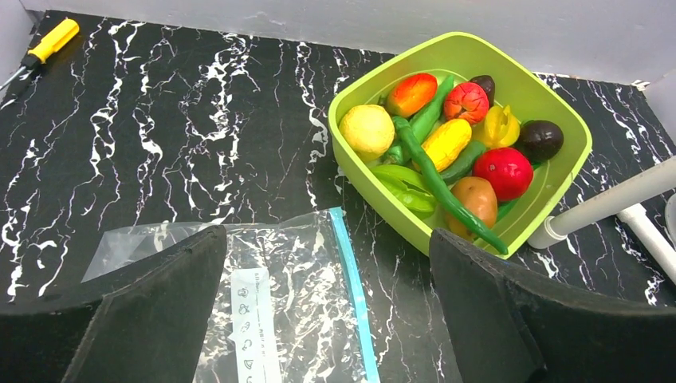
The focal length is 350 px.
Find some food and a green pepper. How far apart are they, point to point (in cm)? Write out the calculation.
Food: pixel (367, 128), depth ≈ 42.7 cm
Green pepper: pixel (400, 179), depth ≈ 42.7 cm
Offset across the image ≈ 7.5 cm
Depth offset = 42.7 - 42.7 = 0.0 cm
Total distance = sqrt(offset across the image^2 + depth offset^2) = sqrt(7.5^2 + 0.0^2) = 7.5 cm
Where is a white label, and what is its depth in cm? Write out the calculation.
Pixel: (252, 335)
Edges: (232, 329), (273, 324)
Size in pixels = sqrt((273 - 232)^2 + (329 - 324)^2) = 41 px
Real size ≈ 3.8 cm
Depth = focal length * real size / size in pixels = 350 * 3.8 / 41 = 32.4 cm
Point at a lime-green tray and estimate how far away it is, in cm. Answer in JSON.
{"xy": [456, 55], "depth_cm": 57.0}
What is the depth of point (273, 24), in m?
0.552
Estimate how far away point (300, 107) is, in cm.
51.1
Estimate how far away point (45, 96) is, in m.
0.432
